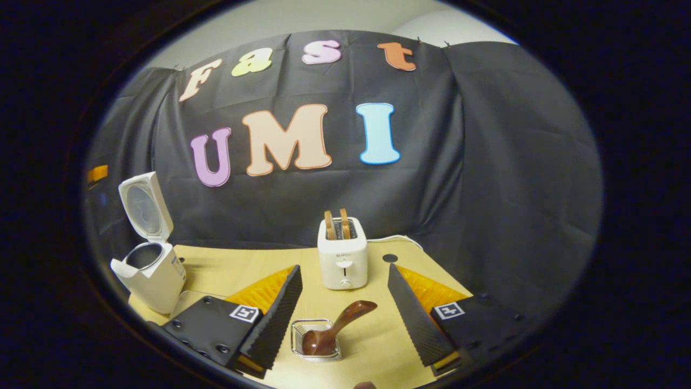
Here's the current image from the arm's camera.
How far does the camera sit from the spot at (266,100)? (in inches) Roughly 24.9 inches from the viewpoint.
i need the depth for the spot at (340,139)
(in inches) The depth is 28.3 inches.
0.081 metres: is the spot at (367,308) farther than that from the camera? yes
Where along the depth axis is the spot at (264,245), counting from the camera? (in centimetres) Roughly 79.5 centimetres from the viewpoint.
